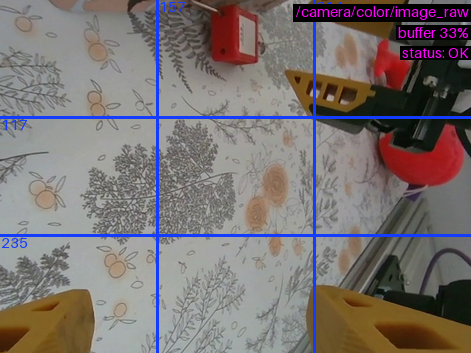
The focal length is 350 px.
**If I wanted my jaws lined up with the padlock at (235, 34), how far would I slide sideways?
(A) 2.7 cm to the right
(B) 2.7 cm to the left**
A

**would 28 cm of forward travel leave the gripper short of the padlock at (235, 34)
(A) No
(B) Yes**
A

